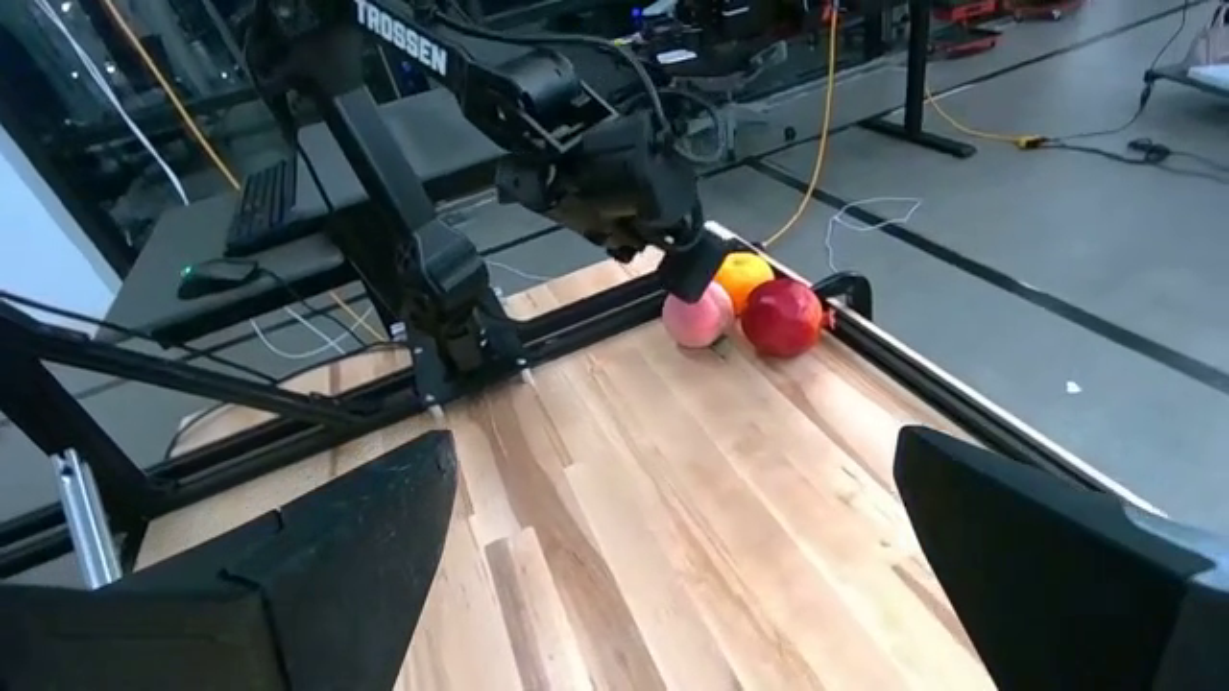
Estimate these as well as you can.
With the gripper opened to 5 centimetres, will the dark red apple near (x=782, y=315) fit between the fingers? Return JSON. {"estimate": false}
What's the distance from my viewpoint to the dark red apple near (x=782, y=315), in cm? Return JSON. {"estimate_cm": 62.1}
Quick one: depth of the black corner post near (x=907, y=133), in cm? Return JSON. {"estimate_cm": 324.9}
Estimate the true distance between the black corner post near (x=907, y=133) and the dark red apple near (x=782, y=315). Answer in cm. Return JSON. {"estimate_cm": 312.9}
